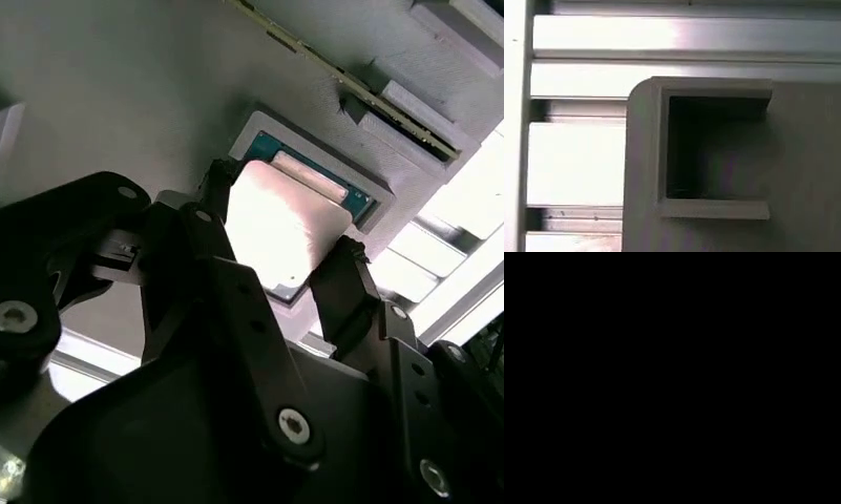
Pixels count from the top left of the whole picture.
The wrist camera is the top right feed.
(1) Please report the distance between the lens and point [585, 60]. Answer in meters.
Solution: Approx. 0.185 m.
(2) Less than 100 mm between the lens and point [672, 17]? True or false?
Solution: False.
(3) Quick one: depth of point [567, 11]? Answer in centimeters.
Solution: Approx. 19.1 cm.
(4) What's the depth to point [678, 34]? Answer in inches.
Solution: Approx. 7.2 in.
